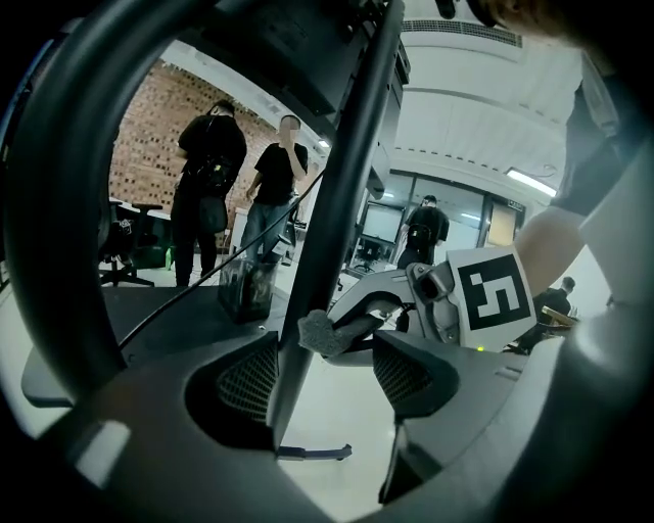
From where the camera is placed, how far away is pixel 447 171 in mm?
2494

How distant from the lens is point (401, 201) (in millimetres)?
3330

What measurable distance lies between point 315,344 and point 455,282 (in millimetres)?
130

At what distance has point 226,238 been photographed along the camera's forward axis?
241.8 centimetres

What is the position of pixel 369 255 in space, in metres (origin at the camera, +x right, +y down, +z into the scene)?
(1.077, -0.064, 3.801)

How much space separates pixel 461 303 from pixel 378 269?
148.84 inches

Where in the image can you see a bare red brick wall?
[153,111]

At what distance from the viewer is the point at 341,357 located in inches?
5.17

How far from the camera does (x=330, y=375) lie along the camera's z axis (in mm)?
863

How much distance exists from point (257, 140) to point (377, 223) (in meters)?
3.132

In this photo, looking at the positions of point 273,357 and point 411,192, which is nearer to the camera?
point 273,357

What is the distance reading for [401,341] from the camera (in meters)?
0.064

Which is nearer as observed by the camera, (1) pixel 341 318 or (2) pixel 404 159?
(1) pixel 341 318

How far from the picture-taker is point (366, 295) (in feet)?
0.489

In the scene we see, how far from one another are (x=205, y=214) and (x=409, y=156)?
3.708 metres

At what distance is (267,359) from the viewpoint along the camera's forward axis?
75 millimetres

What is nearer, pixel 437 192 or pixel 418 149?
pixel 418 149

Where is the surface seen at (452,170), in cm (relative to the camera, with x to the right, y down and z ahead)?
(259.8, -183.4, 241.1)
